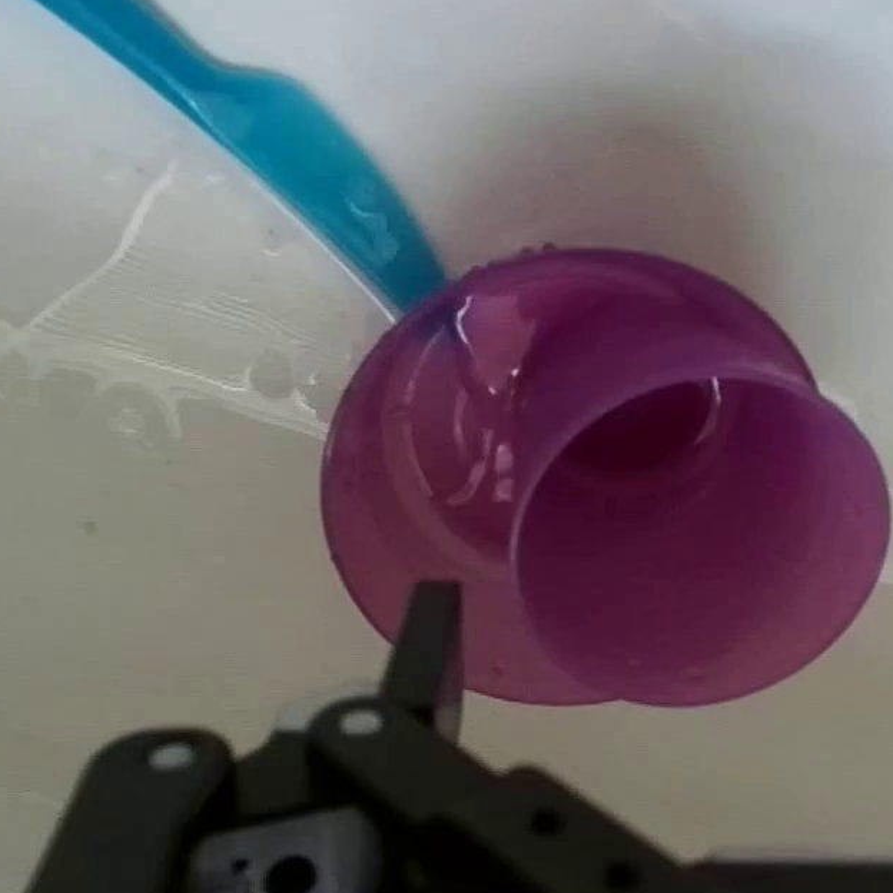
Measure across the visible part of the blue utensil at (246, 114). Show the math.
Actual span ≈ 2.2 cm
Opposite edges: (221, 145), (281, 75)
Apparent span = √((281 − 221)² + (145 − 75)²) = 92 px
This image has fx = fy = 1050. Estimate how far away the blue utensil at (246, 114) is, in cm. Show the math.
Depth = focal length × actual span ÷ apparent span = 1050 × 2.2 ÷ 92 = 25.1 cm
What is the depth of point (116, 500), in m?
0.29
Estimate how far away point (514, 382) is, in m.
0.28
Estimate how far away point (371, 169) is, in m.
0.25
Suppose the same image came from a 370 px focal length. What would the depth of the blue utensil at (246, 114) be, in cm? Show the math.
Depth = focal length × actual span ÷ apparent span = 370 × 2.2 ÷ 92 = 8.8 cm
